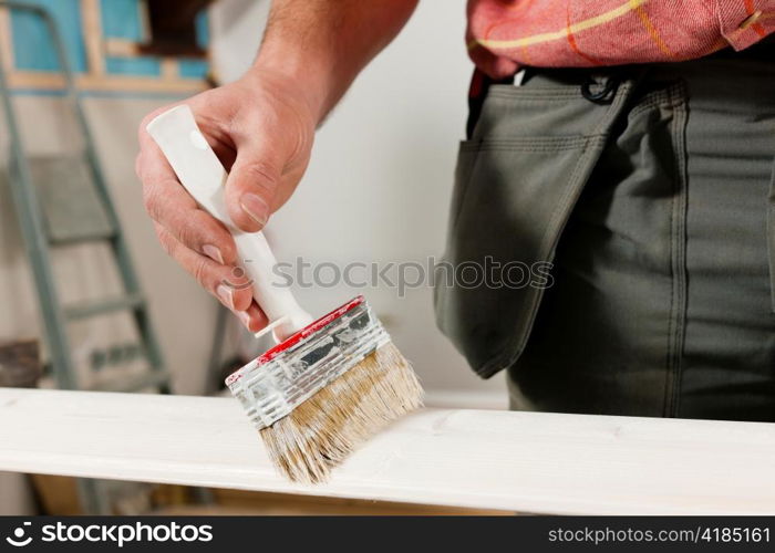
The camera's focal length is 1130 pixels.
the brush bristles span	10.3 centimeters
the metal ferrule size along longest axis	9.7 centimeters
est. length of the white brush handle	15.7 centimeters
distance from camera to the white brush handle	69.7 centimeters
